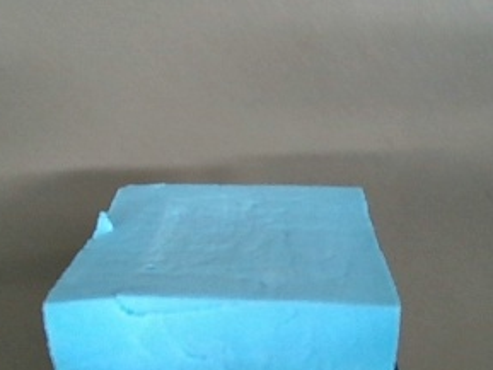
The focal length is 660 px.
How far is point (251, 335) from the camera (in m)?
0.114
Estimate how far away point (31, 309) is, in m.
0.217
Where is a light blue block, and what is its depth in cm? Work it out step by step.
Location: (224, 316)
Endpoints: (55, 365), (393, 365)
Span in pixels = 393 - 55 = 338 px
Real span ≈ 6.0 cm
Distance = focal length · real span / span in pixels = 660 · 6.0 / 338 = 11.7 cm
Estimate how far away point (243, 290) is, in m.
0.115
